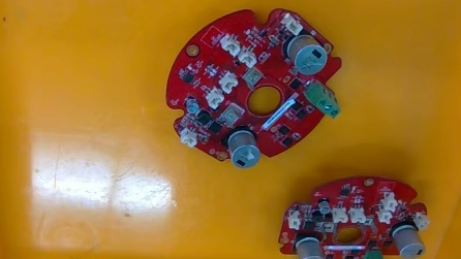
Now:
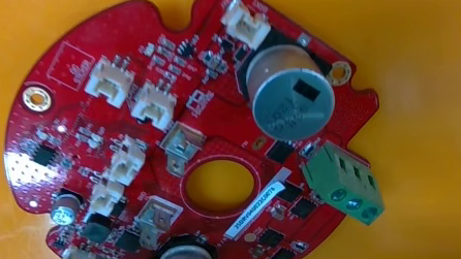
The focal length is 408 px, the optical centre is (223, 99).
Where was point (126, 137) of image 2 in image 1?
[228, 72]
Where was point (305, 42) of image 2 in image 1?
[313, 34]
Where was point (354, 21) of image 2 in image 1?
[334, 25]
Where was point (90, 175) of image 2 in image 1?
[206, 90]
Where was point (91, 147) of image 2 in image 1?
[210, 75]
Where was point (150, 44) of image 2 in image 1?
[248, 29]
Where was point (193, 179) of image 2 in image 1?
[252, 95]
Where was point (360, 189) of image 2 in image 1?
[331, 101]
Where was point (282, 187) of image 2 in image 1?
[293, 102]
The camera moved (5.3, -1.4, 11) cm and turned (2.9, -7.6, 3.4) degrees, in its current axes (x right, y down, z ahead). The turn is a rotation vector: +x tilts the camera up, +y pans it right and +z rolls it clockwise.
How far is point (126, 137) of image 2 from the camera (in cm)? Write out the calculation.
Same point in image 1: (228, 72)
Lens distortion: small
With the camera's turn undone = (228, 72) rotated by (-2.9, 7.6, -3.4) degrees = (281, 91)
Disparity in x = 281 - 126 = 155 px
Pixels from centre = 281 - 223 = 58 px
Depth = (focal length * move right - pixels from centre * move ahead) / disparity = (408 * 5.3 - 58 * 11) / 155 = (2162.4 - 638) / 155 = 1524.4 / 155 = 9.8 cm
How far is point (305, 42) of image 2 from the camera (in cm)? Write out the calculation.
Same point in image 1: (313, 34)
Lens distortion: small
With the camera's turn undone = (313, 34) rotated by (-2.9, 7.6, -3.4) degrees = (367, 46)
Disparity in x = 367 - 305 = 62 px
Pixels from centre = 367 - 223 = 144 px
Depth = (focal length * move right - pixels from centre * move ahead) / disparity = (408 * 5.3 - 144 * 11) / 62 = (2162.4 - 1584) / 62 = 578.4 / 62 = 9.3 cm
